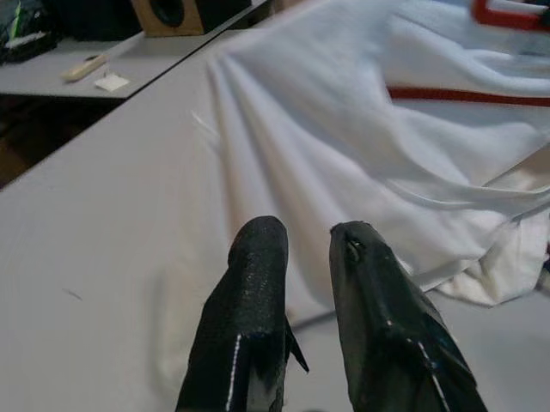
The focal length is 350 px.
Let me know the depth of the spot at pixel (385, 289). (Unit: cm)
6.4
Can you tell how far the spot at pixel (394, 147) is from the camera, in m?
0.206
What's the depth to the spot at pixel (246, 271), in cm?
6.9
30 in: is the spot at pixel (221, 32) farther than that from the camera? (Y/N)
Y.
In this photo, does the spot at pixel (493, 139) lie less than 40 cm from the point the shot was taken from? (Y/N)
Y.
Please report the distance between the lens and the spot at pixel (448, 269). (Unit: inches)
10.5
